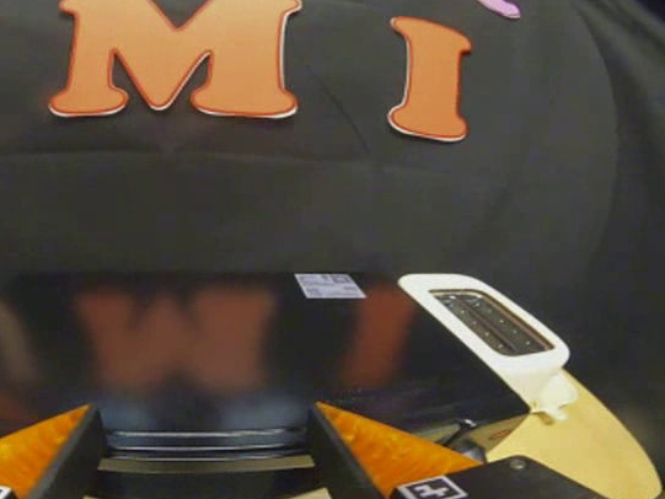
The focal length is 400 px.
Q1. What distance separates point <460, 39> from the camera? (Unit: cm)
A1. Approximately 66 centimetres.

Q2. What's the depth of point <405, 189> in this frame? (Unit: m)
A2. Approximately 0.72 metres.

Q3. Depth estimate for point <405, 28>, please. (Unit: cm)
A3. Approximately 62 centimetres.

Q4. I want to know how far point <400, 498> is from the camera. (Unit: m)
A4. Approximately 0.08 metres.

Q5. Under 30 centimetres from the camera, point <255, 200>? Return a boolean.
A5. False

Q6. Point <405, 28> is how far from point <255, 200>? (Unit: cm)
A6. Approximately 46 centimetres.

